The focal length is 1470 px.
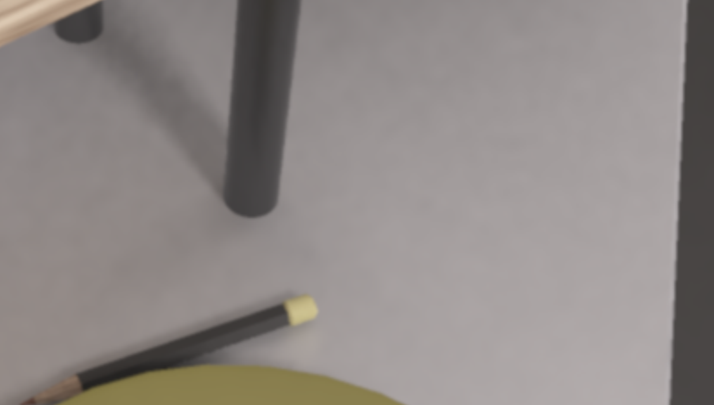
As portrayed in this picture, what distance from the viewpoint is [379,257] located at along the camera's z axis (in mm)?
509

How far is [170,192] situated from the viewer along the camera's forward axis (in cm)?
51.6

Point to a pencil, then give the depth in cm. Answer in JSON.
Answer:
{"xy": [182, 348], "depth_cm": 46.4}

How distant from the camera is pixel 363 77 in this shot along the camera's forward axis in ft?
1.856

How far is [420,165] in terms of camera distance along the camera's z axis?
1.769 feet

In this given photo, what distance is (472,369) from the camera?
0.483 metres

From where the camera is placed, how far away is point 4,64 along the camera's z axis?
548mm
